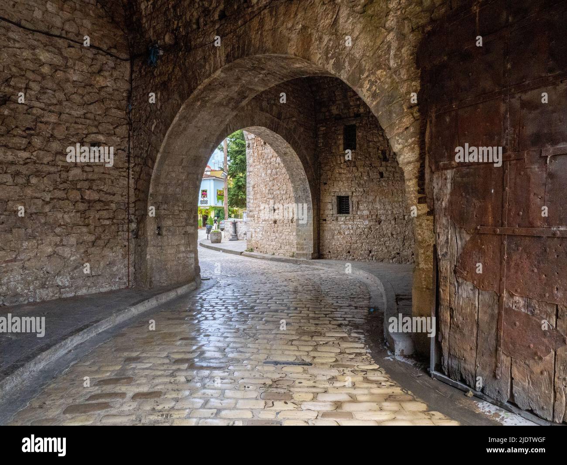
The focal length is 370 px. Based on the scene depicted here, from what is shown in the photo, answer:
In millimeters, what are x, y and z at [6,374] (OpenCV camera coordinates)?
(-2342, 1199, 3148)

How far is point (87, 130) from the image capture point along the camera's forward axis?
20.5 feet

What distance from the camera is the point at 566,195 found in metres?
2.42

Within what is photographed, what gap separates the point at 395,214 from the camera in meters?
10.8

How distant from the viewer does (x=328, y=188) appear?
39.0 ft

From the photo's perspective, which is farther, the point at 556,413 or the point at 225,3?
the point at 225,3

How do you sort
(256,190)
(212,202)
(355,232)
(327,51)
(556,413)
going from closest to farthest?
(556,413) < (327,51) < (355,232) < (256,190) < (212,202)

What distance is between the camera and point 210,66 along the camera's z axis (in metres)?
5.41

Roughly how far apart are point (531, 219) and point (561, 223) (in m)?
0.18

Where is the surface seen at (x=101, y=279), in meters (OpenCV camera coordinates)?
(-3.16, 0.82, 6.46)

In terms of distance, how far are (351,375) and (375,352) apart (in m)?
0.70

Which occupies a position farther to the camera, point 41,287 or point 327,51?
point 41,287

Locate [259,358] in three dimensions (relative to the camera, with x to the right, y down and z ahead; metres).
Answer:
(-0.25, 1.30, 3.84)

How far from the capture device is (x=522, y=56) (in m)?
2.62

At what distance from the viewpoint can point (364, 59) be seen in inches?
151

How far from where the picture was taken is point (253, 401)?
292 centimetres

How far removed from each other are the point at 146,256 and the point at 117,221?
812 millimetres

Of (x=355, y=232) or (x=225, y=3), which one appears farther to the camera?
(x=355, y=232)

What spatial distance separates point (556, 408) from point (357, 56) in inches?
137

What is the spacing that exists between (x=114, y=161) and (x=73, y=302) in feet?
8.21

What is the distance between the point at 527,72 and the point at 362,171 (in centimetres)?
882

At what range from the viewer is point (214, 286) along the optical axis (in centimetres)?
775

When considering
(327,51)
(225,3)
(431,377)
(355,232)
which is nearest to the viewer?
(431,377)
